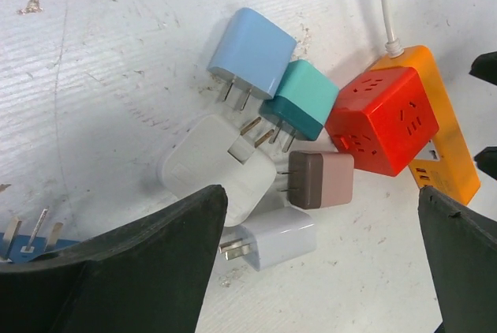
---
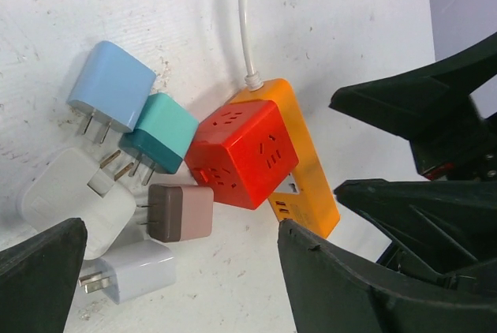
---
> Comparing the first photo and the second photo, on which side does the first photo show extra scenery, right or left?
Left
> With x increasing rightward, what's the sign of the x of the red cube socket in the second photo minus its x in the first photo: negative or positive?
Negative
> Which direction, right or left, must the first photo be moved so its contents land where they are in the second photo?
Left
